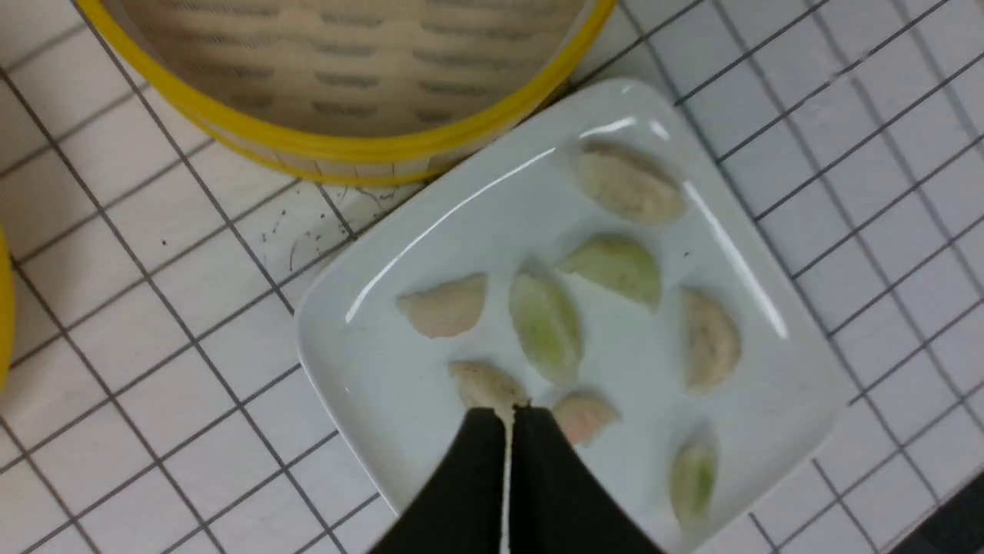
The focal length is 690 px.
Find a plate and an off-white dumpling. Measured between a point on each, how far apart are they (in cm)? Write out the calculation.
Plate: pixel (503, 216), depth ~ 36.6 cm
Off-white dumpling: pixel (442, 310), depth ~ 35.6 cm
Offset across the image ~ 5.9 cm
Depth offset = 36.6 - 35.6 = 1.0 cm
Total distance = sqrt(offset across the image**2 + depth offset**2) = sqrt(5.9**2 + 1.0**2) = 6.0 cm
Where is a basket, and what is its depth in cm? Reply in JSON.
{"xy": [354, 91], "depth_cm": 32.7}
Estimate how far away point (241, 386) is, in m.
0.359
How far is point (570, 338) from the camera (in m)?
0.358
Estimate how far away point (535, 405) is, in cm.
36.7
